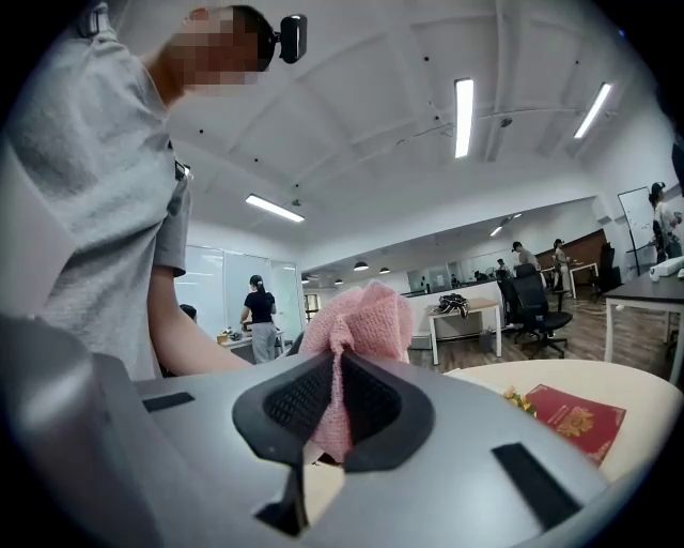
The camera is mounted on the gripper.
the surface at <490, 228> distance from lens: 15.3 feet.
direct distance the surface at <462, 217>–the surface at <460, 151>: 4.6 feet.
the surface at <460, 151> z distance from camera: 5.5 feet.
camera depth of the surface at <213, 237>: 9.1 feet.
